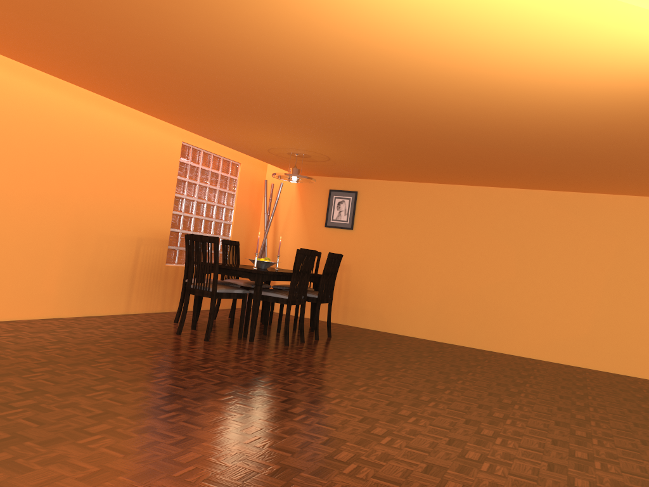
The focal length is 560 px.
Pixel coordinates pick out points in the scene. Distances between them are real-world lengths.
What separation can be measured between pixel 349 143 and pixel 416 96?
5.08 feet

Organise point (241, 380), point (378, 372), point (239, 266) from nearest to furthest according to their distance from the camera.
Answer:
1. point (241, 380)
2. point (378, 372)
3. point (239, 266)

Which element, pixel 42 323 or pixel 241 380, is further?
pixel 42 323

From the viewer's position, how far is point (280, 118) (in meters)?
4.10

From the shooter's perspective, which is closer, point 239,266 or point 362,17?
point 362,17

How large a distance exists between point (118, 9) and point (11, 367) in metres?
1.82

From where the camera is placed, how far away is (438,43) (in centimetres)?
239

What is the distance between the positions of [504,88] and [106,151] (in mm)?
3343

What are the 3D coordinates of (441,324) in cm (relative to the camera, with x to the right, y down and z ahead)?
(127, 87, 608)

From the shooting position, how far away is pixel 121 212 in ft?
16.3

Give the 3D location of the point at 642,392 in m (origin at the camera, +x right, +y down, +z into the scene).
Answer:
(2.56, 1.19, 4.51)

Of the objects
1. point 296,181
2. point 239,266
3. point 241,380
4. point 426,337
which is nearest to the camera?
point 241,380

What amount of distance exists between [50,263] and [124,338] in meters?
0.97

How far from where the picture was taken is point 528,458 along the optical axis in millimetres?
2424

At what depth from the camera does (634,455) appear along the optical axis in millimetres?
2679

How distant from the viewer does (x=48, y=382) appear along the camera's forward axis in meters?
2.66

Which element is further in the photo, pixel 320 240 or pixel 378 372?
pixel 320 240

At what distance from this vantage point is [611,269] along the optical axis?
17.9 ft

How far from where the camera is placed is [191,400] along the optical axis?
2654 mm

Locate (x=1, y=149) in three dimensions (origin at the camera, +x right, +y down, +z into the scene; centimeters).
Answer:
(-224, -65, 391)

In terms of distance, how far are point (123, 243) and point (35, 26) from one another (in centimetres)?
248

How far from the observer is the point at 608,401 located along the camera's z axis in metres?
3.93

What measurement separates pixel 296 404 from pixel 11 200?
2.65 meters
